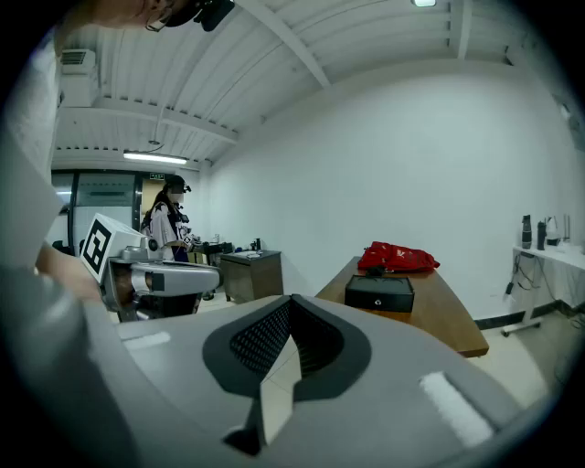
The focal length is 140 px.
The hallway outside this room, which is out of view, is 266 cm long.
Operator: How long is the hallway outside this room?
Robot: 266 cm
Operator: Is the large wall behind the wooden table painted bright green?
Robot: No, the wall is plain white.
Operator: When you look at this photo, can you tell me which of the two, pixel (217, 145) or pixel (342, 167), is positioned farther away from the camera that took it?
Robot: Pixel (217, 145)
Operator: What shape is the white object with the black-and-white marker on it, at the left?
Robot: A cube
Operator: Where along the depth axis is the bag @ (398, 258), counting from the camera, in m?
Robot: Roughly 0.73 meters
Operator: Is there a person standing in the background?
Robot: Yes, on the left side.
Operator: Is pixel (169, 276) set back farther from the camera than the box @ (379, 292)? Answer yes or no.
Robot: No
